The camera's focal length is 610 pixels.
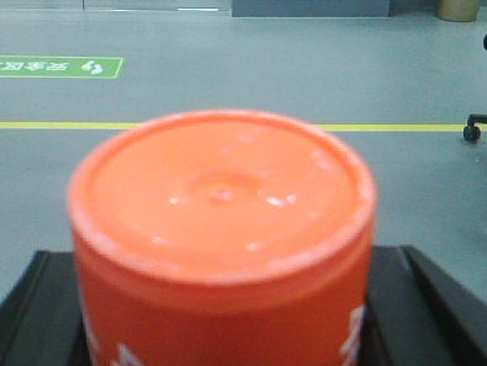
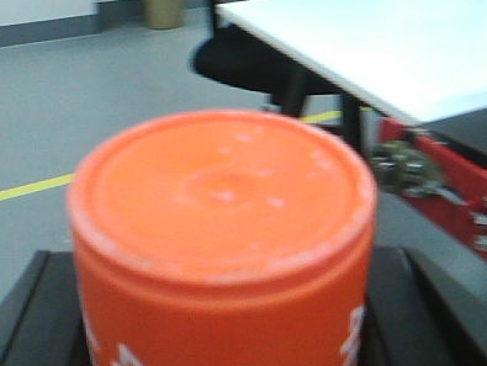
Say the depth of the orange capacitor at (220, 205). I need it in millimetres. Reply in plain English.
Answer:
Relative to the camera, the orange capacitor at (220, 205) sits at a depth of 102 millimetres.
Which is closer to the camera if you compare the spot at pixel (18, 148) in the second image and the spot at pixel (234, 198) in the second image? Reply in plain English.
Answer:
Between the spot at pixel (18, 148) in the second image and the spot at pixel (234, 198) in the second image, the lens is nearest to the spot at pixel (234, 198) in the second image.
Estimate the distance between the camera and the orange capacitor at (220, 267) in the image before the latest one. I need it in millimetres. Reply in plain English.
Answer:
Relative to the camera, the orange capacitor at (220, 267) in the image before the latest one sits at a depth of 74 millimetres.
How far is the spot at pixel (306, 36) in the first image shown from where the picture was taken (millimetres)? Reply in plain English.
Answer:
From the lens, the spot at pixel (306, 36) in the first image shown is about 3407 millimetres away.
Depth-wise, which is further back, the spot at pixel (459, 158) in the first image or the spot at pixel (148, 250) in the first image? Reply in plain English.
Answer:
When the spot at pixel (459, 158) in the first image and the spot at pixel (148, 250) in the first image are compared by camera distance, the farther is the spot at pixel (459, 158) in the first image.
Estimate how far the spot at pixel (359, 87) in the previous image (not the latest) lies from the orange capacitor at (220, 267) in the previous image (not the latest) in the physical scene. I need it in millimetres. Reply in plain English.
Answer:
The real-world distance between the orange capacitor at (220, 267) in the previous image (not the latest) and the spot at pixel (359, 87) in the previous image (not the latest) is approximately 2794 millimetres.
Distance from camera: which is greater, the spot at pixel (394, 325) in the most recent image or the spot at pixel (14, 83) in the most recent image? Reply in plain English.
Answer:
Of the pair the spot at pixel (394, 325) in the most recent image and the spot at pixel (14, 83) in the most recent image, the one farther out is the spot at pixel (14, 83) in the most recent image.
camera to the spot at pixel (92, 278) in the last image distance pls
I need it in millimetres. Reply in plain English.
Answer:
The spot at pixel (92, 278) in the last image appears at a camera distance of 101 millimetres.
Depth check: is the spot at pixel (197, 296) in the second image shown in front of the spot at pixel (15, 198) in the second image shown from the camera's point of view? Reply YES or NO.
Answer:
YES
